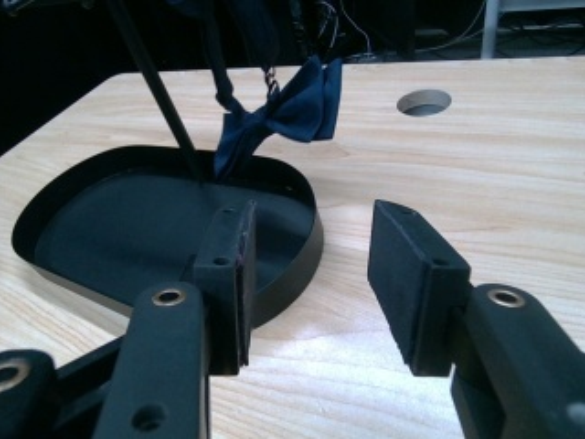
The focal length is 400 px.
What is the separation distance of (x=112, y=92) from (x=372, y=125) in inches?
17.71

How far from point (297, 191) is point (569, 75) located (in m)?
0.266

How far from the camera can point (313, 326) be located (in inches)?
9.48

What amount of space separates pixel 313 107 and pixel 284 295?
0.374 feet

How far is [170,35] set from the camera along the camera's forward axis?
143.0cm

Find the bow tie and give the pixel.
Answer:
[287,114]

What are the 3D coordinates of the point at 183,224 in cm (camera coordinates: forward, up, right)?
(33.7, -0.4, -9.3)

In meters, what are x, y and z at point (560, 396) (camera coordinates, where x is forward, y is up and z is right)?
(0.049, -0.022, 0.033)

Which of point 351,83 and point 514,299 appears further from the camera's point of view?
point 351,83

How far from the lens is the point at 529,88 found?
36.0 cm

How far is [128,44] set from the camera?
27.7 cm

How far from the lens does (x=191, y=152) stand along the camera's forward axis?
13.72 inches

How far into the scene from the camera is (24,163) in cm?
51.8

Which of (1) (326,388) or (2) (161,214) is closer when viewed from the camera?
(1) (326,388)

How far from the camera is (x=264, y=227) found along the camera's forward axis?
30.9 cm

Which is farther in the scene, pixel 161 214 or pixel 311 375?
pixel 161 214

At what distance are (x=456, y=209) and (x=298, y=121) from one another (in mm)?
129

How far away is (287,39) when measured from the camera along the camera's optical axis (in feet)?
5.051
